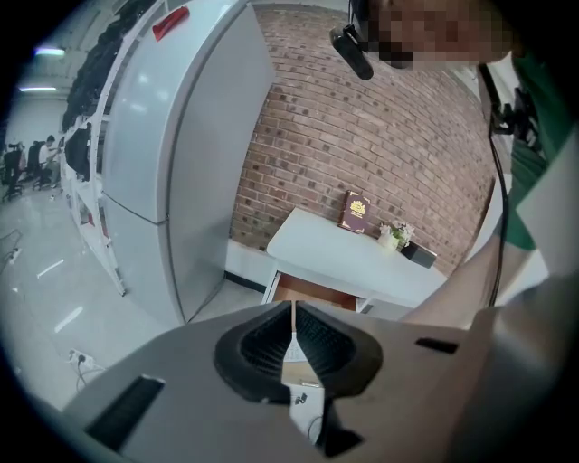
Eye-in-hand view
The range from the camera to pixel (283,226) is 0.46 m.
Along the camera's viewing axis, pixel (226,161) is 0.56 m out.
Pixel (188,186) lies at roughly 0.40 m from the camera.
